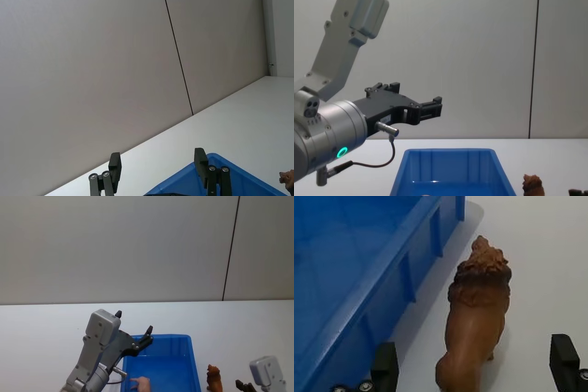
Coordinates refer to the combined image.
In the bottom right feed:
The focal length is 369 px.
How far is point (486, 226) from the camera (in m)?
0.321
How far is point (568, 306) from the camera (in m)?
0.265
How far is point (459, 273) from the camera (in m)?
0.199
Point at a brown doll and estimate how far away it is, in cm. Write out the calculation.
Position in the image: (472, 321)
Endpoints: (445, 330), (500, 339)
Size in the image = sqrt((500 - 445)^2 + (339 - 330)^2) = 56 px
Physical size: about 2.9 cm
Depth = focal length * physical size / size in the image = 369 * 2.9 / 56 = 19.1 cm
